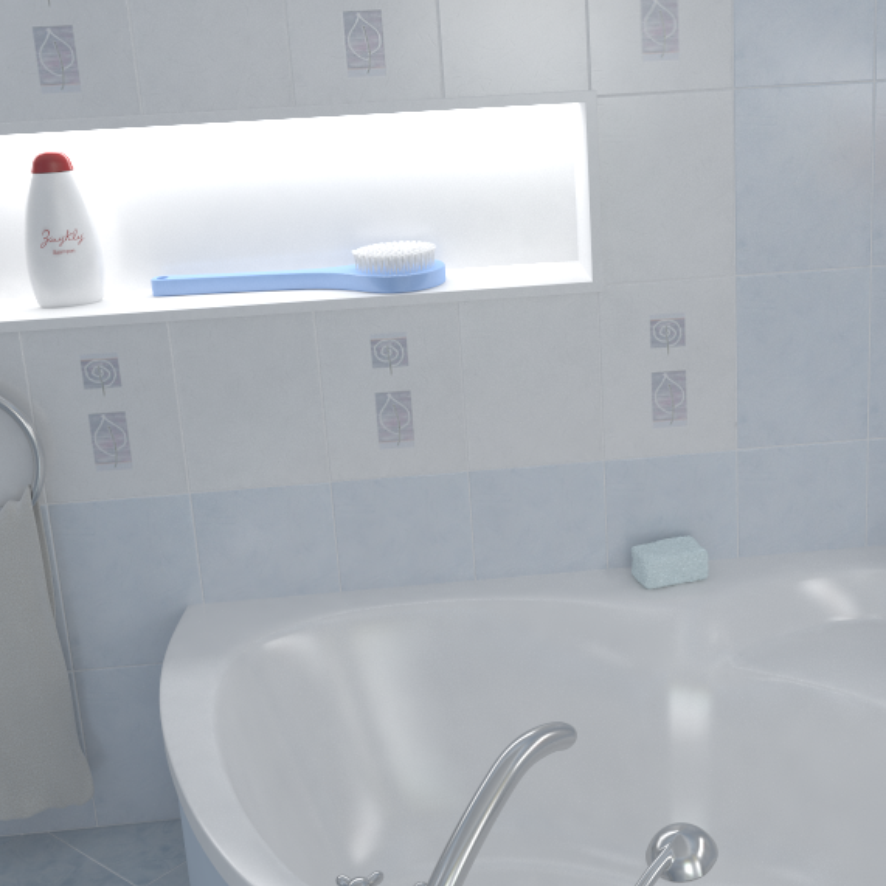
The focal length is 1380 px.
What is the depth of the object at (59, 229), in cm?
245.5
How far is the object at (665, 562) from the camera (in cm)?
256.4
